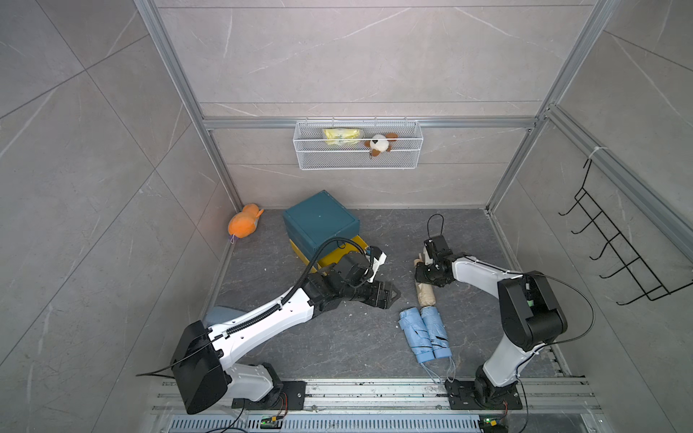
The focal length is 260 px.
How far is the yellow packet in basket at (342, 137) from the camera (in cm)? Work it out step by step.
Real size ≈ 12.7 cm
Opposite edges: (323, 137), (361, 137)
Size in pixels = 361 − 323 = 38 px
Depth = focal length × real size ÷ size in pixels = 260 × 12.7 ÷ 38 = 86.9 cm
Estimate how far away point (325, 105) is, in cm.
90.3
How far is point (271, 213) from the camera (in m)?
1.21
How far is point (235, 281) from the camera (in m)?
0.99
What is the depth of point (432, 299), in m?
0.89
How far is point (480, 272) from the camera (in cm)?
59.7
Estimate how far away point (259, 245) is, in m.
1.10
